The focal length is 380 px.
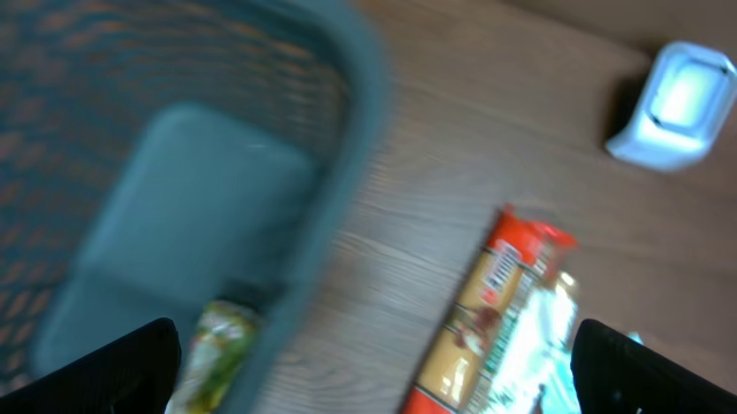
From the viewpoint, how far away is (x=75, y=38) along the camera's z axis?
0.982ft

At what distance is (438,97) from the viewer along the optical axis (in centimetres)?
50.3

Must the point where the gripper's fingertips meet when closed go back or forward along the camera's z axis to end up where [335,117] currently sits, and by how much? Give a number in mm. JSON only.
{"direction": "forward", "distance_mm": 207}

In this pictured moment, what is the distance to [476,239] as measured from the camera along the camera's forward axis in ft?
1.579

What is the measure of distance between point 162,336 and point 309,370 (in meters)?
0.399

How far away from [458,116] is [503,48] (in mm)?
120

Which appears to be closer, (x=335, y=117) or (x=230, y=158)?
(x=335, y=117)

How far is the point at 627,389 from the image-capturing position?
6.9cm

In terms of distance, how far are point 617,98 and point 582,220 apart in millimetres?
183

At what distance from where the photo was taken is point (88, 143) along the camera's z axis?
1.184 feet

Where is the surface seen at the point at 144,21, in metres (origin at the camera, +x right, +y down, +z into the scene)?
(-0.178, -0.148, 0.293)

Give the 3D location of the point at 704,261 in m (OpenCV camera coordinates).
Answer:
(0.446, 0.072, 0.494)

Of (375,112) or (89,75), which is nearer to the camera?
(375,112)

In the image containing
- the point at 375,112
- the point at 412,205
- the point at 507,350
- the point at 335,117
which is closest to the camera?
the point at 375,112

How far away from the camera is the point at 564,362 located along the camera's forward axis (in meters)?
0.445

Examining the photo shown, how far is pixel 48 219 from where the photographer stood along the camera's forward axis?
1.152ft

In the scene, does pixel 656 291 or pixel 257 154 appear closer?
pixel 257 154

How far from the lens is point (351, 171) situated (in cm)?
19.5

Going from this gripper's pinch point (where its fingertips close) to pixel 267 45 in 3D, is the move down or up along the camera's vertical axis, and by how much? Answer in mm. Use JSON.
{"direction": "up", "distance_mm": 145}

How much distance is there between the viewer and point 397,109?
1.635ft

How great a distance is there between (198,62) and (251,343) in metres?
0.277

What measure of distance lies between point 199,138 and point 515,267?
0.404 m

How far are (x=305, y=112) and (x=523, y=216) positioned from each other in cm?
31.6

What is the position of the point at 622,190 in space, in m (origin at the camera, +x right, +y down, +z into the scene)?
(0.341, -0.024, 0.500)

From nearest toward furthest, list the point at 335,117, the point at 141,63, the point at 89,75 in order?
the point at 335,117 → the point at 89,75 → the point at 141,63

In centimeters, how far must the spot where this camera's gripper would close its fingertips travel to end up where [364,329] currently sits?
38.3

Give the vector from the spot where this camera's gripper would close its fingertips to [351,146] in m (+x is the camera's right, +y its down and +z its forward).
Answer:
(-0.009, -0.066, 0.104)
